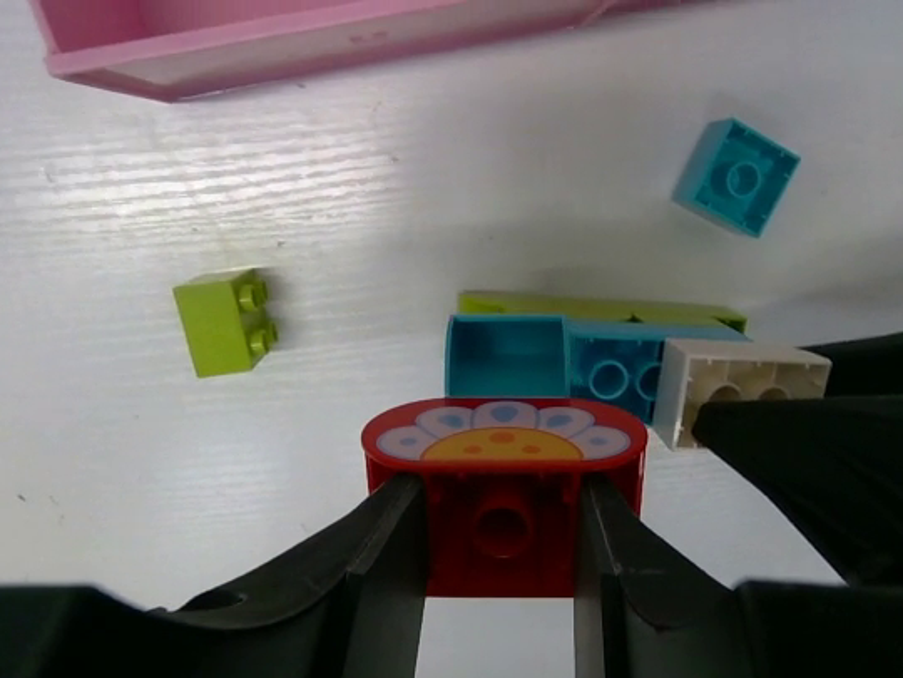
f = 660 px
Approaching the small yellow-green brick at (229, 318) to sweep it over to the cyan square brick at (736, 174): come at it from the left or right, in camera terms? left
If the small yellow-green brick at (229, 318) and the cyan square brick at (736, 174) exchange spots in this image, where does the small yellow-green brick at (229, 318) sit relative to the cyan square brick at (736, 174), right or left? right
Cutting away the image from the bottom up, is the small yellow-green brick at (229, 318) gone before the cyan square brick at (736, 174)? yes
